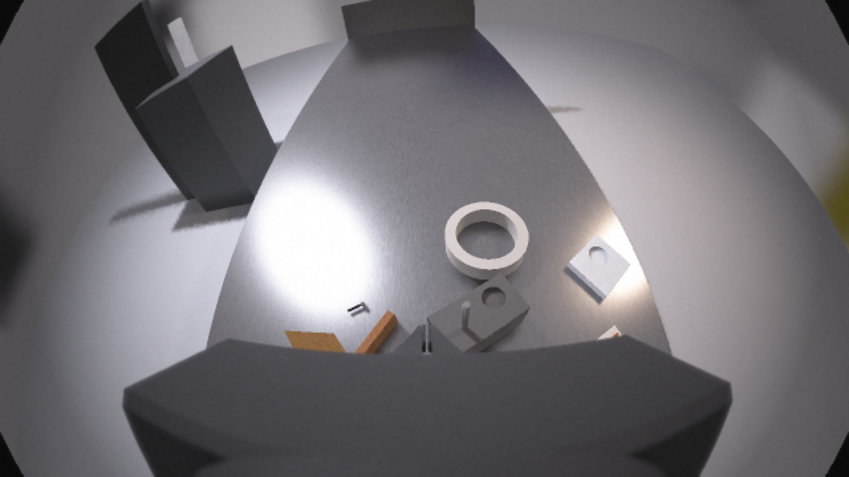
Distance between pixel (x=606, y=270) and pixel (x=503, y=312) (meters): 0.161
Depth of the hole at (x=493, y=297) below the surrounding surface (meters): 0.005
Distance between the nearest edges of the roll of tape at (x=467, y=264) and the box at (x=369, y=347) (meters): 0.094
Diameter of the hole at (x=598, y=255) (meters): 0.029
